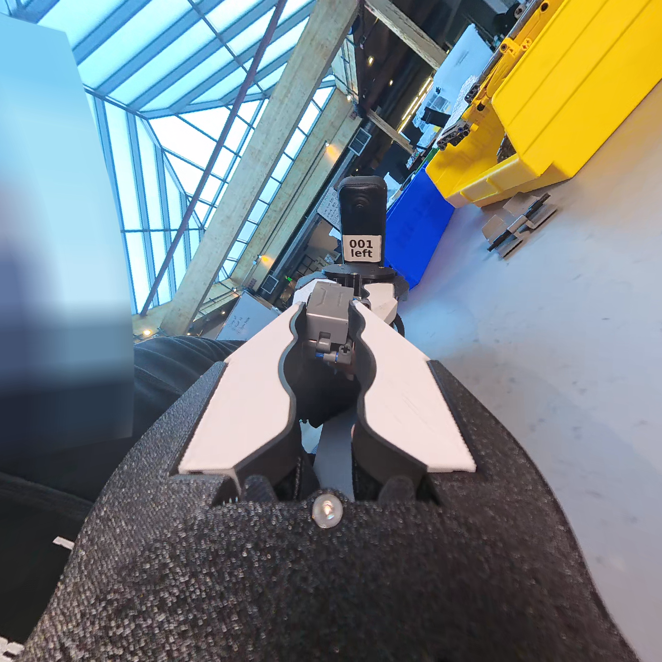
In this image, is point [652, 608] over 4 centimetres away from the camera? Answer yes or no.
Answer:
yes
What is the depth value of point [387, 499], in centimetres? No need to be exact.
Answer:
roughly 6 centimetres
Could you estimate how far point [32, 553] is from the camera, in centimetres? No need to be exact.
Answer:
roughly 17 centimetres
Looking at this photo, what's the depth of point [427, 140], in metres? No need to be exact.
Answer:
roughly 4.32 metres
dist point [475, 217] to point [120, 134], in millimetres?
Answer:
roughly 6458 millimetres
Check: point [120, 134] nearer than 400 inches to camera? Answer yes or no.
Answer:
yes
